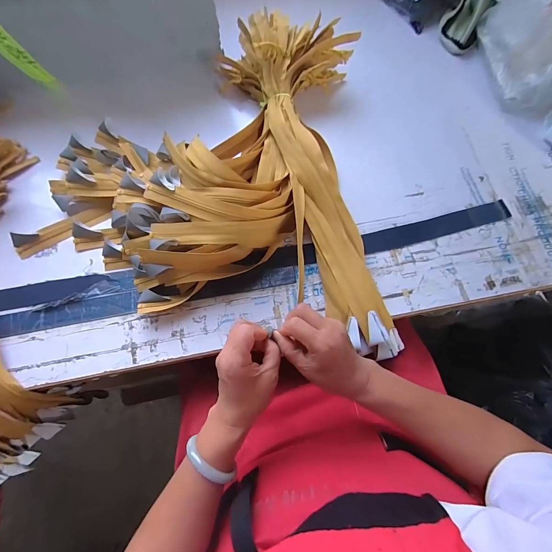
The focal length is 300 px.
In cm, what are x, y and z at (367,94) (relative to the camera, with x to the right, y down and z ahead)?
(20.3, -40.3, 67.9)

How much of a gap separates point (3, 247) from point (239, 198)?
0.452 meters

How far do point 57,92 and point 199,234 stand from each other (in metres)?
0.507

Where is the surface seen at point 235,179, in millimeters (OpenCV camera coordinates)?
(-63, -150, 469)

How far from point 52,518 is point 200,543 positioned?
1.108 m

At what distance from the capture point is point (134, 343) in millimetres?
478

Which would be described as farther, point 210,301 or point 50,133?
point 50,133

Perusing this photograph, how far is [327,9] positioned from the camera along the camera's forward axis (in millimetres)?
746

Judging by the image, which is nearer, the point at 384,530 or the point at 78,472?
the point at 384,530

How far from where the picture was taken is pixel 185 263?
0.462 meters

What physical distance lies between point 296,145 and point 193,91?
0.383 metres

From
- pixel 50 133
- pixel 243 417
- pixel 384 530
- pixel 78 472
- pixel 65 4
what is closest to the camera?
pixel 384 530

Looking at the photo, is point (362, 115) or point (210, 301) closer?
point (210, 301)

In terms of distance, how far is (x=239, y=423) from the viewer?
33.8 cm

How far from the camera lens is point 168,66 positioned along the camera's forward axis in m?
0.678

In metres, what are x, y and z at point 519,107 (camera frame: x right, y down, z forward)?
(0.476, -0.327, 0.599)

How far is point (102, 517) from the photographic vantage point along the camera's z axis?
0.979m

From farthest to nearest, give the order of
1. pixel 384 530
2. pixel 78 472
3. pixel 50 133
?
pixel 78 472 → pixel 50 133 → pixel 384 530

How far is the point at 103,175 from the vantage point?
0.549 metres

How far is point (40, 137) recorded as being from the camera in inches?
24.82

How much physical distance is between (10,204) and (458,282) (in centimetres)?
82.2

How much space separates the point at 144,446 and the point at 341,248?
1053 mm

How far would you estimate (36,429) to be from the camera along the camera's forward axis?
1.632 ft
